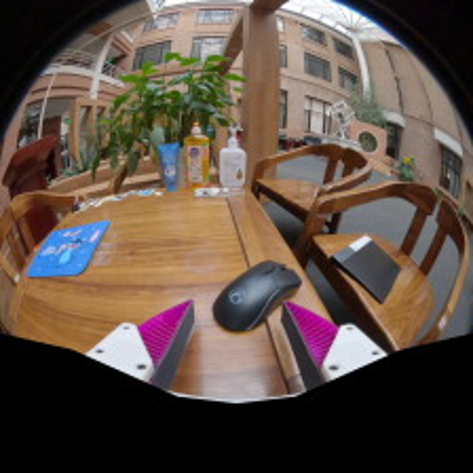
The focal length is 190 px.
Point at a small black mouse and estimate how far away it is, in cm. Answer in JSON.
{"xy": [246, 303], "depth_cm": 19.6}
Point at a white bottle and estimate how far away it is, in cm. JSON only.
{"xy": [233, 167], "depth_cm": 56.3}
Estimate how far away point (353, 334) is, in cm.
8.4
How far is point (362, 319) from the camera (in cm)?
39.3
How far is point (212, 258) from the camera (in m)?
0.300
